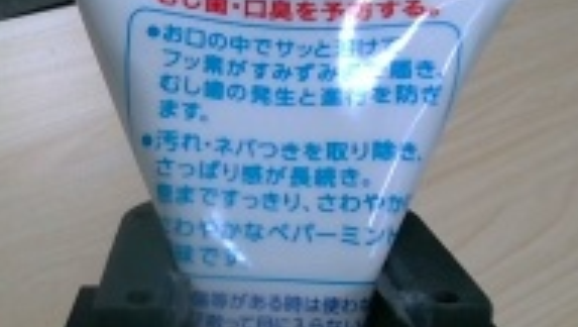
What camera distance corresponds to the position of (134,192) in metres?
0.288

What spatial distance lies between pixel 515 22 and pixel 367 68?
40.4cm

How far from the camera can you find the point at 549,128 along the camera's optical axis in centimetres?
38.6

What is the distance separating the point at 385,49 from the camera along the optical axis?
85 mm

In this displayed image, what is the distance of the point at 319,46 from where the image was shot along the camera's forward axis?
84mm

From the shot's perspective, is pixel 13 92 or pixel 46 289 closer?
pixel 46 289

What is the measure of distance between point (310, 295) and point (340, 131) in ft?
0.070

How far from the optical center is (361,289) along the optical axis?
0.087m

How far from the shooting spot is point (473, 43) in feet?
0.287

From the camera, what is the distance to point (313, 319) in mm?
86

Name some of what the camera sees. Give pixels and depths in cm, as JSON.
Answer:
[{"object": "tube", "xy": [289, 131], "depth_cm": 8.4}]

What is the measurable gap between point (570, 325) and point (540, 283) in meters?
0.022

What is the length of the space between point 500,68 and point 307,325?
0.361m

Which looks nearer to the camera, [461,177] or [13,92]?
[13,92]

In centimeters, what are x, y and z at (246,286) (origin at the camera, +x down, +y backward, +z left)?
(1.6, -8.5, 0.6)

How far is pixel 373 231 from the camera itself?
8.6 centimetres

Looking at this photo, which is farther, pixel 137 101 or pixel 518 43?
pixel 518 43

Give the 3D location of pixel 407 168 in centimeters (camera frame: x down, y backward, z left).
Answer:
(0.1, -8.7, -1.5)
